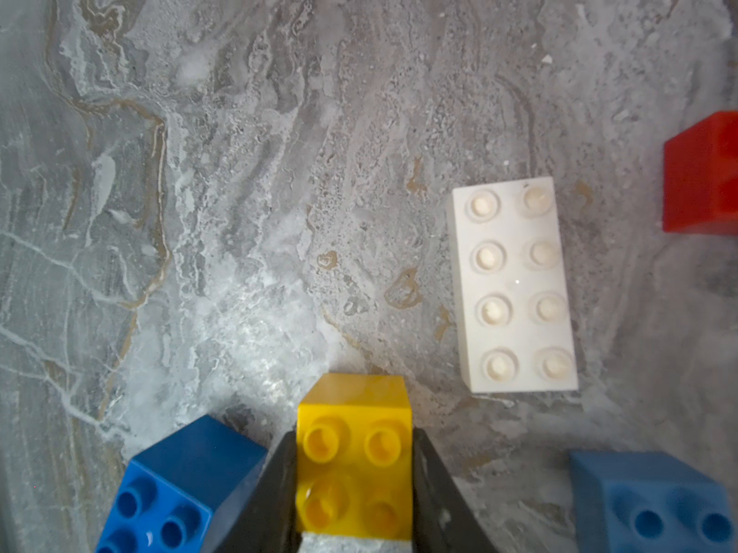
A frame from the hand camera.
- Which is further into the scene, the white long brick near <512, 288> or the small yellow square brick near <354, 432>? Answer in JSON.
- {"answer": "white long brick"}
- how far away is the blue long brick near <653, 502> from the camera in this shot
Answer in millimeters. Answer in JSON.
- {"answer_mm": 97}
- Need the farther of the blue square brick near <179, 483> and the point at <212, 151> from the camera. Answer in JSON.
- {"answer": "point at <212, 151>"}
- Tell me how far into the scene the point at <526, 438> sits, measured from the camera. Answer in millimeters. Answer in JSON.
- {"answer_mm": 118}
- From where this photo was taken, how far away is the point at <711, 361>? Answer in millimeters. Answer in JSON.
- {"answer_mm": 113}
